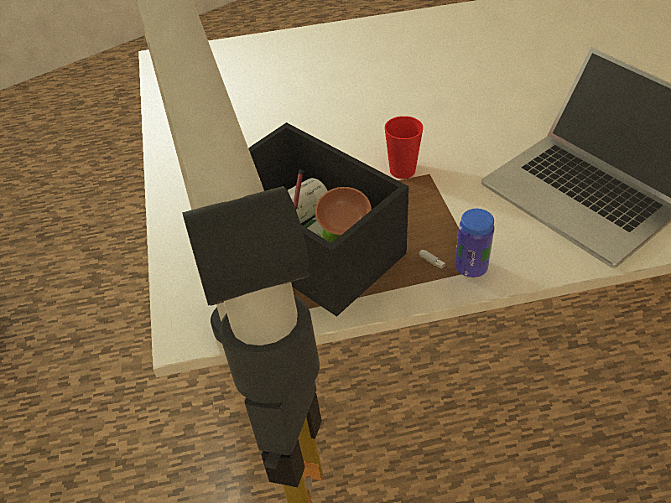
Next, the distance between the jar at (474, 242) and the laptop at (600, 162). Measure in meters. 0.44
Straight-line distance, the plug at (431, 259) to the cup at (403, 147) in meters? 0.25
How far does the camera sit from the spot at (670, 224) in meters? 1.39
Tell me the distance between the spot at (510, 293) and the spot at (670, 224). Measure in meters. 0.37
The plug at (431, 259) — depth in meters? 1.34
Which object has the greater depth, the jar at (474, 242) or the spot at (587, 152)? spot at (587, 152)
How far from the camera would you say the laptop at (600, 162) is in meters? 1.50
